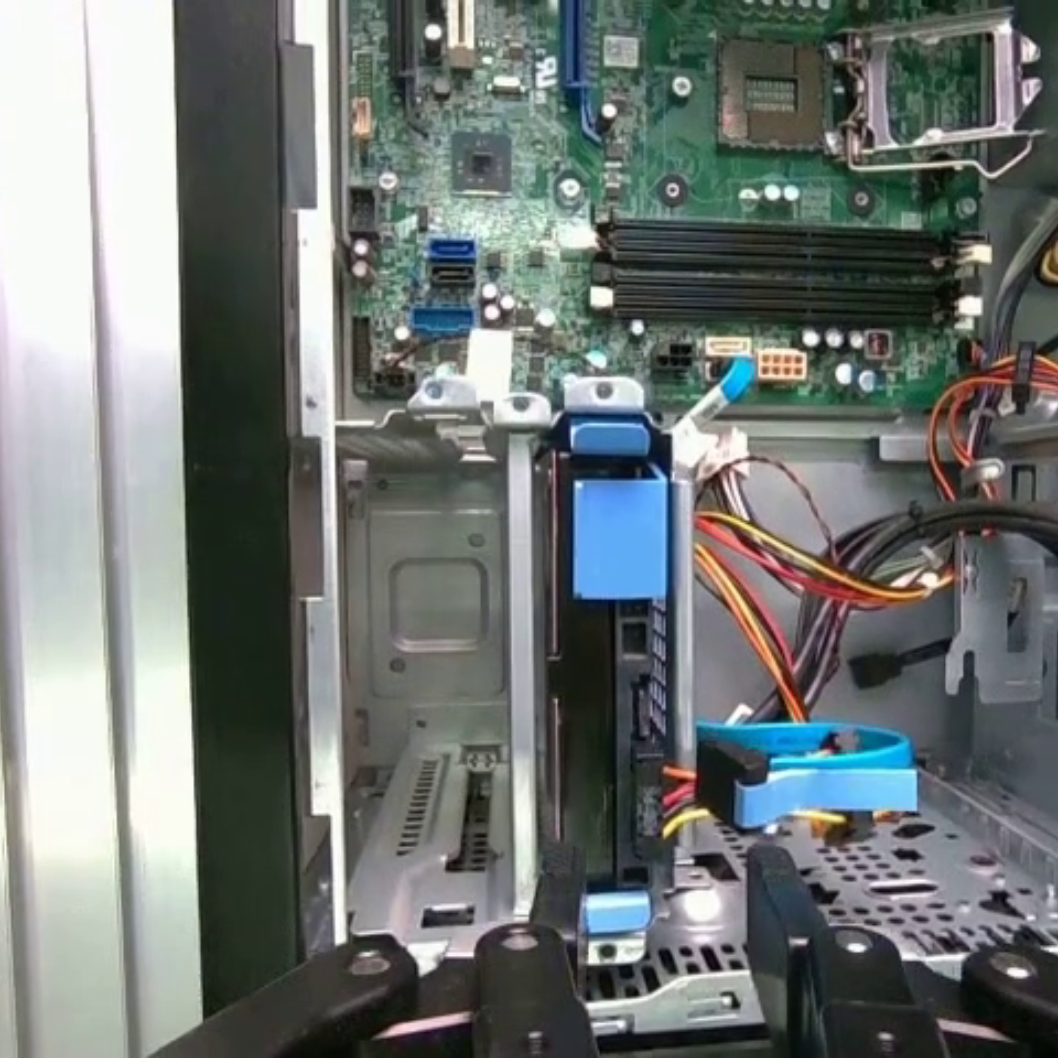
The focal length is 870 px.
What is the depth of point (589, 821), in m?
0.197
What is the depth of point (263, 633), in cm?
16.6
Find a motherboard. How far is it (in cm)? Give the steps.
Pixel: (600, 186)
Edges: (344, 204), (979, 204)
Apparent size = 979 - 344 = 635 px
Actual size ~ 24.1 cm
Distance = focal length * actual size / apparent size = 870 * 24.1 / 635 = 33.0 cm
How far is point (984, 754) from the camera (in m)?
0.348
